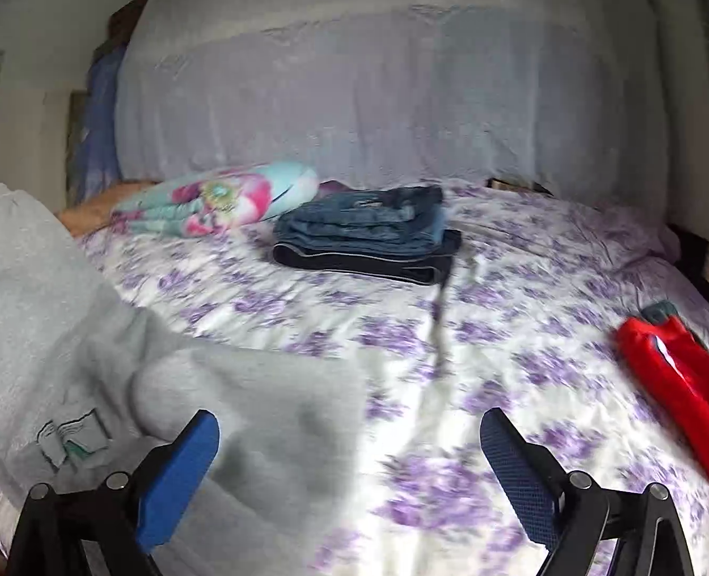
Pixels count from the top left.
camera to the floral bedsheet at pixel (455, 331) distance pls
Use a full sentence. In camera coordinates, the floral bedsheet at pixel (455, 331) has a depth of 31.5 cm.
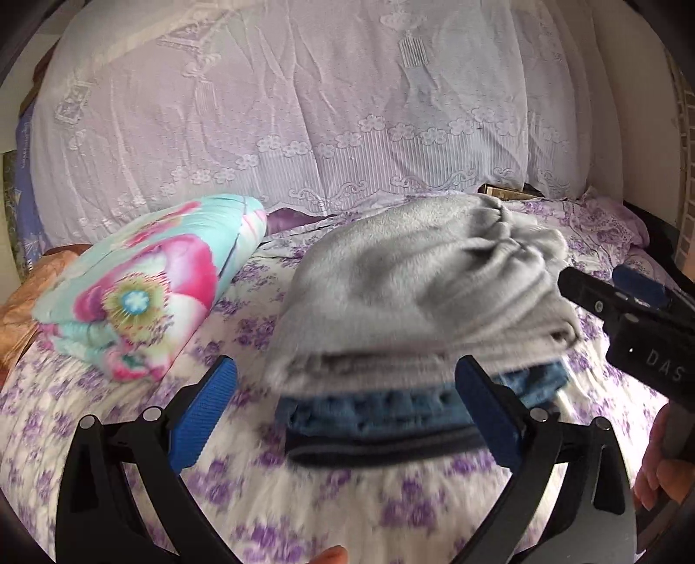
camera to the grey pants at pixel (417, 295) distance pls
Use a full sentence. In camera coordinates, the grey pants at pixel (417, 295) has a depth of 18.1 cm.
